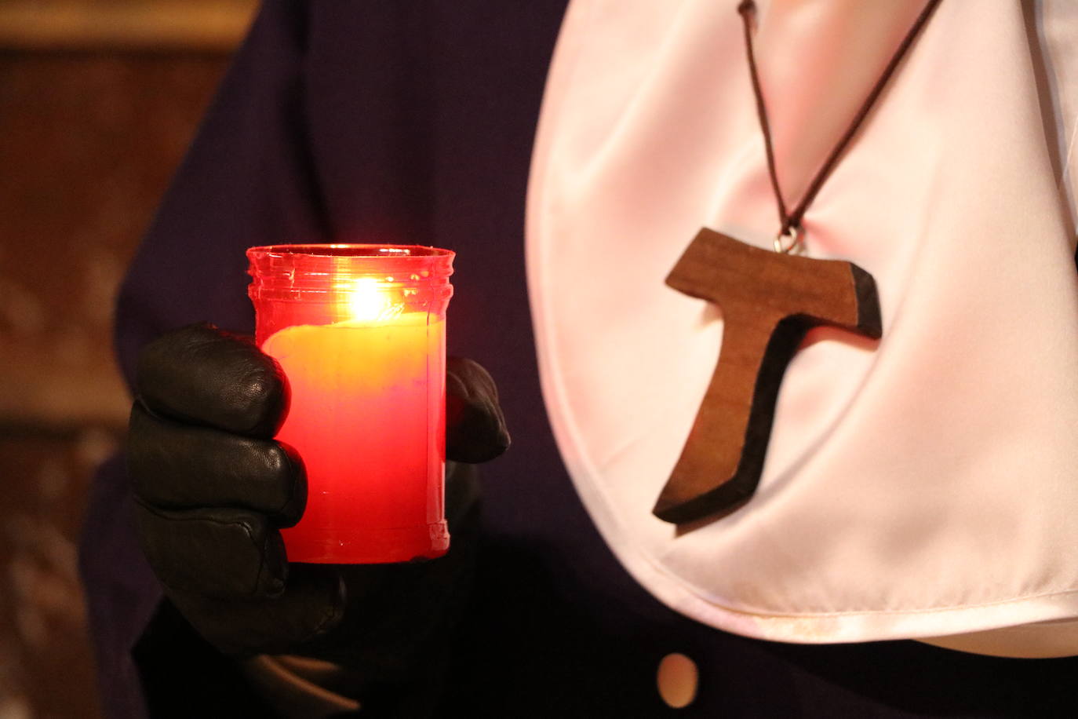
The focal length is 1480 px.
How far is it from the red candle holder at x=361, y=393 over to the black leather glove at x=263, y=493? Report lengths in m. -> About 0.04 meters, straight-line.
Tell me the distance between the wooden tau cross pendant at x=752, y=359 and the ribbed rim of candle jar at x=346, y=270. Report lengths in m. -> My estimate is 0.13 meters.
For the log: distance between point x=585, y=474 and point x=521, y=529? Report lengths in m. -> About 0.05 meters.
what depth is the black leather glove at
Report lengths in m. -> 0.40 meters, roughly.
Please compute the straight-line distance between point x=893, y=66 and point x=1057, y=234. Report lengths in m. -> 0.08 meters or so.
